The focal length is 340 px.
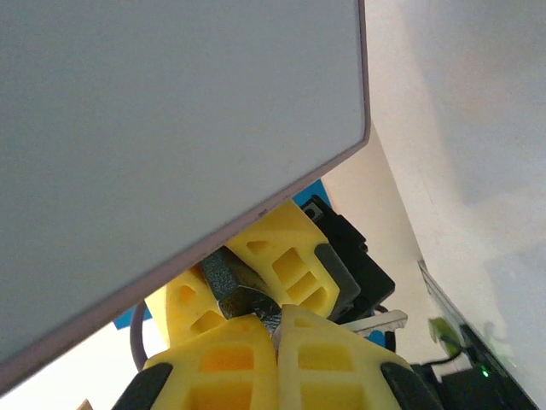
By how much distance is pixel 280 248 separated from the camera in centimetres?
10.9

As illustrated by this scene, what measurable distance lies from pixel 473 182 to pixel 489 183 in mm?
27

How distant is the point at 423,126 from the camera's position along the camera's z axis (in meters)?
0.34

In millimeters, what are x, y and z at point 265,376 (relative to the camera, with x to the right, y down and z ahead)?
(-1, 31, 60)

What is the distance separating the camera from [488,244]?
0.938 feet

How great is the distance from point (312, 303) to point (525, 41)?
0.499ft

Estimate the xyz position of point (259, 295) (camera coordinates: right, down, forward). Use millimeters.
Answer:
(-3, 24, 90)

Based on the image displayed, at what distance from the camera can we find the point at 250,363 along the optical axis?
0.07 meters

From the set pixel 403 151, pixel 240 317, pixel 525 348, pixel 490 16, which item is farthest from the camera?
pixel 403 151

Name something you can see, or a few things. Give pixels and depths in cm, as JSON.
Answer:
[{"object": "hex bolt", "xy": [256, 301], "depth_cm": 8.8}]

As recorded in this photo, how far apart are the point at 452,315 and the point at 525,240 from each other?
384mm

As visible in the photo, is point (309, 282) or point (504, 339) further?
point (504, 339)

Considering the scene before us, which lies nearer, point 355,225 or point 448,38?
point 448,38

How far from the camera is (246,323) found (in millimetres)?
81

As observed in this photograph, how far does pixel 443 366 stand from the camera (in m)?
0.56

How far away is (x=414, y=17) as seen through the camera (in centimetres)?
25.8

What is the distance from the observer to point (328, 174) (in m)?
0.69

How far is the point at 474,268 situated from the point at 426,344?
481 mm
